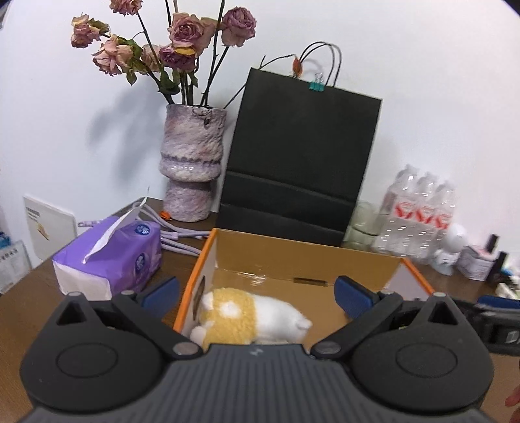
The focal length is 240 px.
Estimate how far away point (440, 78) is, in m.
0.397
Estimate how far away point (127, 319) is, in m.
0.072
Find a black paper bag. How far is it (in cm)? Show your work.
Pixel: (298, 155)
Edge pixels: (231, 146), (363, 177)
Size in pixels = √((363 - 231)² + (177 - 146)²) = 136 px
Physical size ≈ 24.9 cm
Distance = focal length · physical size / size in pixels = 240 · 24.9 / 136 = 43.9 cm
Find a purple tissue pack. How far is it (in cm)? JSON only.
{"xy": [123, 265], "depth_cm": 23.9}
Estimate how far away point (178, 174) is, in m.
0.448
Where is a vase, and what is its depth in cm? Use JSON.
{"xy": [192, 149], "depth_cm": 43.4}
